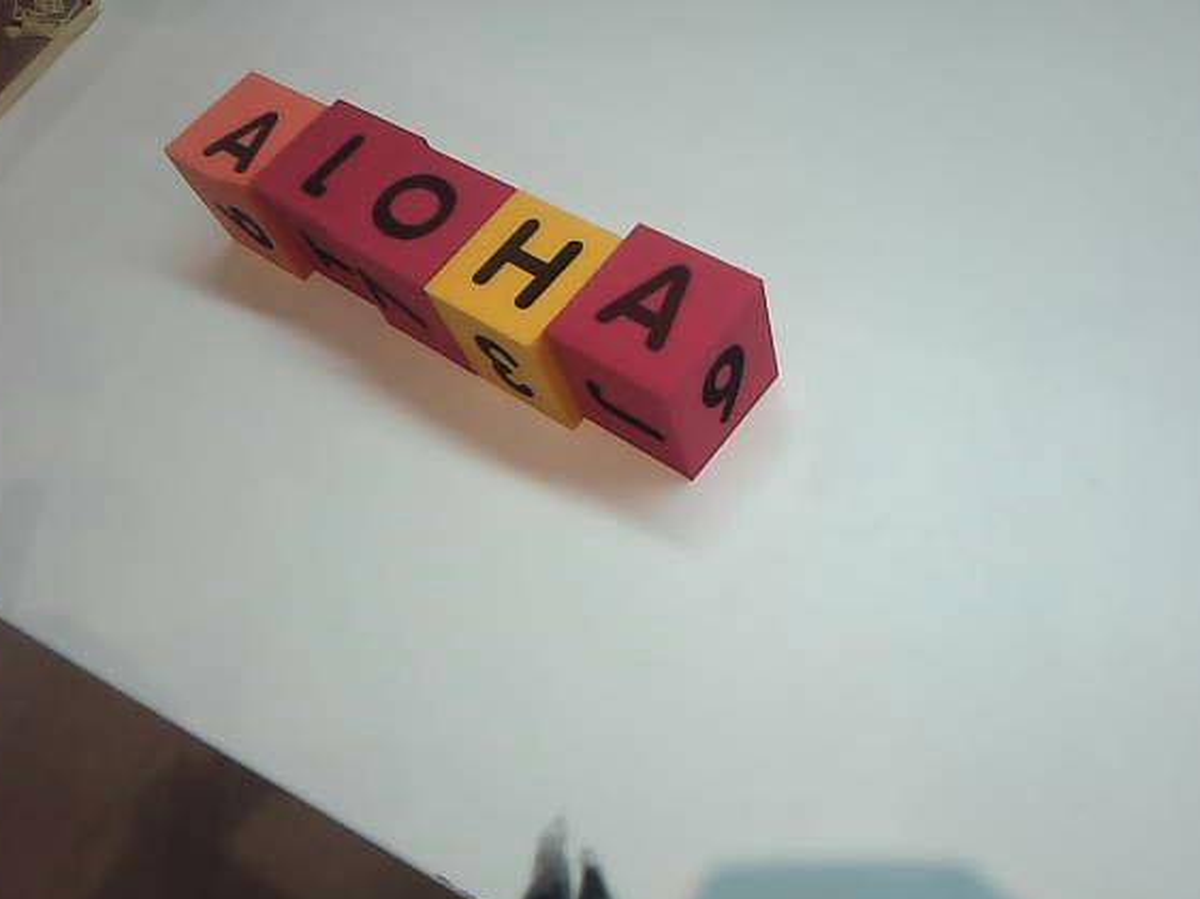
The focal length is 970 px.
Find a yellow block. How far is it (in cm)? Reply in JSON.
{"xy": [530, 257], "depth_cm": 32.0}
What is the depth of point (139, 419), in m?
0.392
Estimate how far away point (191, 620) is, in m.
0.341
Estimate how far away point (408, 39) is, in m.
0.475
